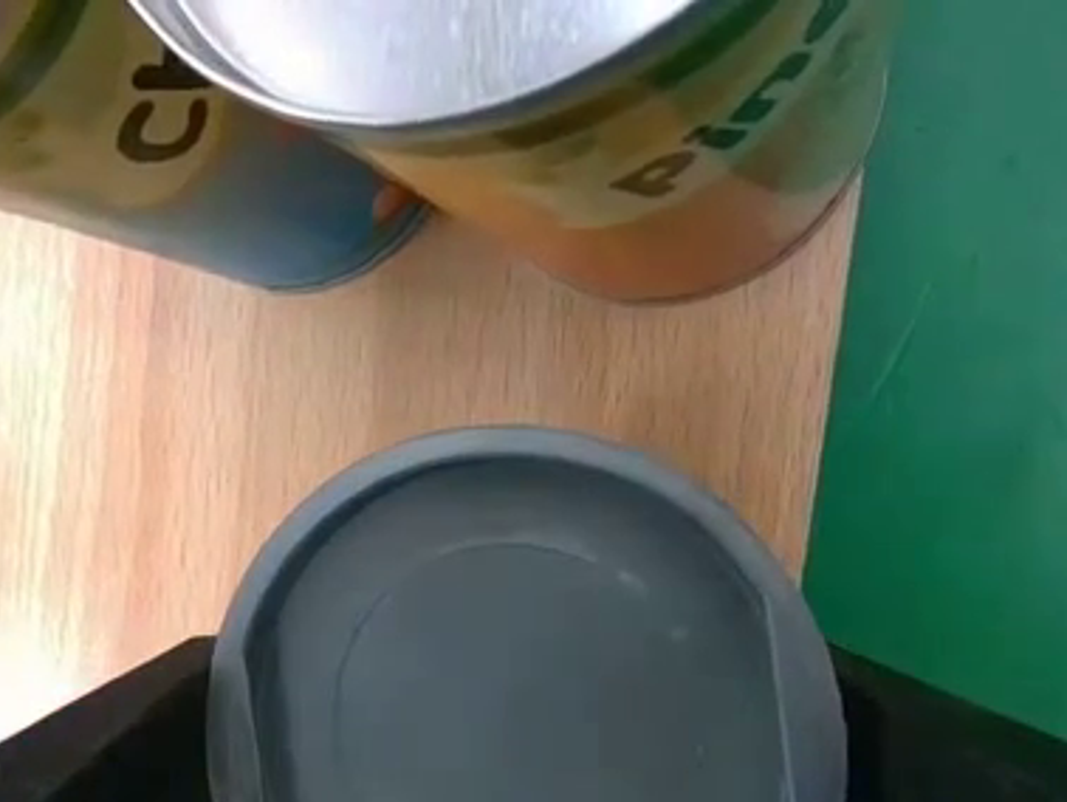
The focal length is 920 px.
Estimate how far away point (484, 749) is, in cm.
9.7
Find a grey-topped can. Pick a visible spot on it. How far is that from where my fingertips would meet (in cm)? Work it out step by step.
Where the fingertips would meet: at (511, 677), depth ≈ 11.0 cm
Grey-topped can: at (526, 718), depth ≈ 9.6 cm
Ahead = object depth - fingertip depth = 9.6 - 11.0 = -1.4 cm
Right of the fingertips ≈ 0.0 cm
Down from the fingertips ≈ 0.2 cm
Total distance = √(ahead² + right² + down²) = √((-1.4)² + 0.0² + 0.2²) = 1.4 cm
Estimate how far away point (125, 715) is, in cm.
8.2
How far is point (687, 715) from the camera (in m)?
0.092
